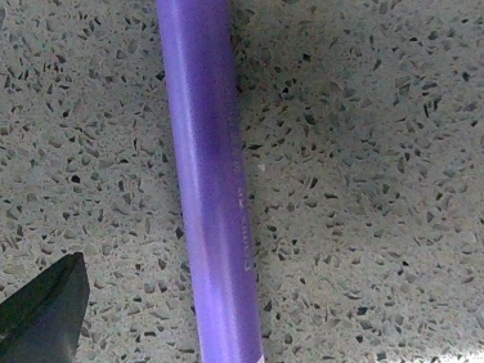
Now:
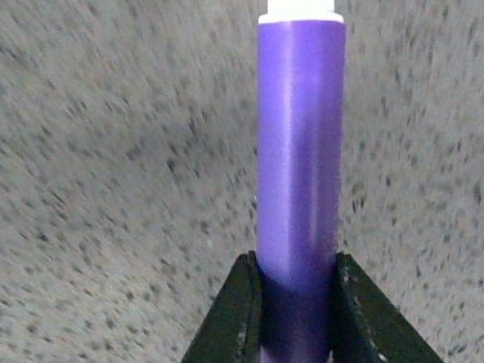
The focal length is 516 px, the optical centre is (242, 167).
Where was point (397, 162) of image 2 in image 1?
[475, 53]
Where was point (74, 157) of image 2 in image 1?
[99, 85]
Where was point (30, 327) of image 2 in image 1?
hidden
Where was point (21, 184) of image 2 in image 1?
[45, 122]
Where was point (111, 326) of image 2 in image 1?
[165, 266]
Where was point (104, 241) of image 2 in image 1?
[146, 176]
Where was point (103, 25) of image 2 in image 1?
out of view
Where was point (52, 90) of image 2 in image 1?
[62, 9]
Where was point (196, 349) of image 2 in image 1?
on the gripper
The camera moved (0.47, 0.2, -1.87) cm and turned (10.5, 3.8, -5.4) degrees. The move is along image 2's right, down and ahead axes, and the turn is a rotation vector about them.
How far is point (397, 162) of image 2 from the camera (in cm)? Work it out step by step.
In image 1: (475, 53)
Lens distortion: small
Corrected for the turn = (475, 53) rotated by (-10.5, -3.8, 5.4) degrees = (436, 171)
Shift in x = 436 - 397 = 39 px
Pixels from centre = 436 - 242 = 194 px
Depth = (focal length * move right - pixels from centre * move ahead) / shift = (516 * 0.47 - 194 * (-1.87)) / 39 = (242.52 - (-362.78)) / 39 = 605.3 / 39 = 15.5 cm
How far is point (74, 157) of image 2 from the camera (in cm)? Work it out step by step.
In image 1: (99, 85)
Lens distortion: small
Corrected for the turn = (99, 85) rotated by (-10.5, -3.8, 5.4) degrees = (68, 165)
Shift in y = 165 - 157 = 8 px, too small to triangulate
Estimated depth: about 14.0 cm
